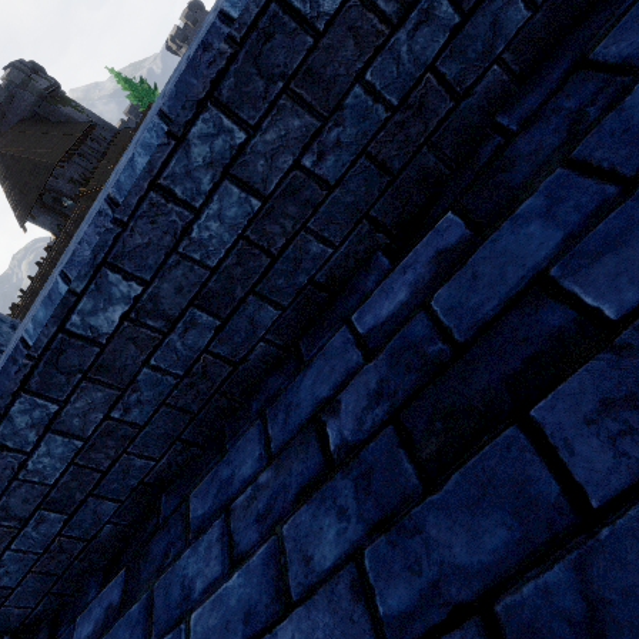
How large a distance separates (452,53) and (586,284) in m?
0.98

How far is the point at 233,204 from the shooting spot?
1747 mm

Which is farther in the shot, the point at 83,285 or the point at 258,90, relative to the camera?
the point at 83,285

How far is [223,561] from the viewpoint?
6.35ft

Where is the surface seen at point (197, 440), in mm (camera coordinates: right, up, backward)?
(-641, -628, -2453)

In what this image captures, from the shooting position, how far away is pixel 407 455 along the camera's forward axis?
143cm

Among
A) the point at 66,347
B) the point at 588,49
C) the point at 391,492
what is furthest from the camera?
the point at 66,347

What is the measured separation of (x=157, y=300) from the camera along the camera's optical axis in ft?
6.30

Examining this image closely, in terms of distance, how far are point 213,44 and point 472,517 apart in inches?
62.4

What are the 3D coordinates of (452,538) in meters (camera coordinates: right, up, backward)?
(0.34, -0.55, -1.18)

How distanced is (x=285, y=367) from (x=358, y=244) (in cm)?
68

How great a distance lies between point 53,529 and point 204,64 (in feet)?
8.38

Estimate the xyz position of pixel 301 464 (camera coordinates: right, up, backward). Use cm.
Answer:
(-7, -56, -182)

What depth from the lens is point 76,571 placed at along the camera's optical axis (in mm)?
2886

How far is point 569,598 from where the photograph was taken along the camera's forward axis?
3.06 feet

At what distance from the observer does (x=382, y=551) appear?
1.32 m

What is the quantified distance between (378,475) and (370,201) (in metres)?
1.06

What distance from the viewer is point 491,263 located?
1.45m

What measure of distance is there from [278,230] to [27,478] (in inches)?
71.0

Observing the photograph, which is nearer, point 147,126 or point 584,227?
point 584,227

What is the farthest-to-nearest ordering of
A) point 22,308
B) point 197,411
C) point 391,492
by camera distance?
point 22,308, point 197,411, point 391,492

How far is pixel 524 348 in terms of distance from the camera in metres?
1.27

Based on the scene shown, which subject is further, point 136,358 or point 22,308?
point 22,308
